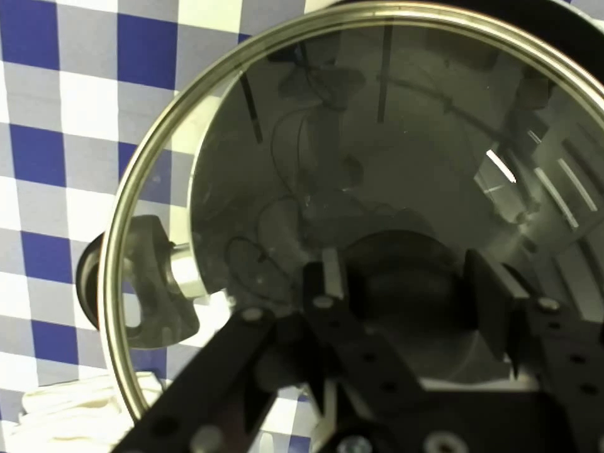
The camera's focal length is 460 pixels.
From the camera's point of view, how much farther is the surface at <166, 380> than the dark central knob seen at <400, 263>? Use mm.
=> 278 mm
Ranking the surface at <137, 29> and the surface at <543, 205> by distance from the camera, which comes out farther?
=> the surface at <137, 29>
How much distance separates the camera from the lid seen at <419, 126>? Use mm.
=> 205 mm
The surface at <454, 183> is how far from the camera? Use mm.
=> 205 mm
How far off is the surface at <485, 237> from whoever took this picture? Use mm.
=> 204 mm
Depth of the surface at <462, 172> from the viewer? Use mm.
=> 205 mm
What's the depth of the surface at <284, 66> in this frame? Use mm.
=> 206 mm
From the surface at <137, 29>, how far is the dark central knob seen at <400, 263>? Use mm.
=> 255 mm
